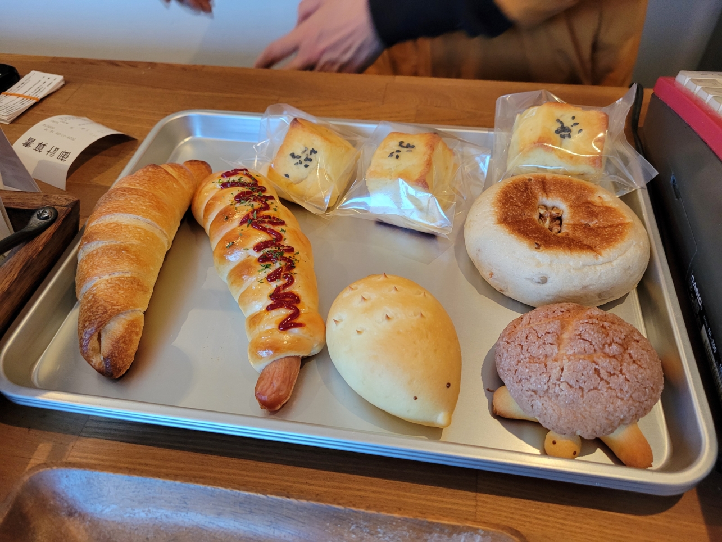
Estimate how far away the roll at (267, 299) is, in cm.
27.9
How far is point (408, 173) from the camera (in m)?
0.30
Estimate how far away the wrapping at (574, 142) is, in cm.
32.2
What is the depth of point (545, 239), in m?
0.27
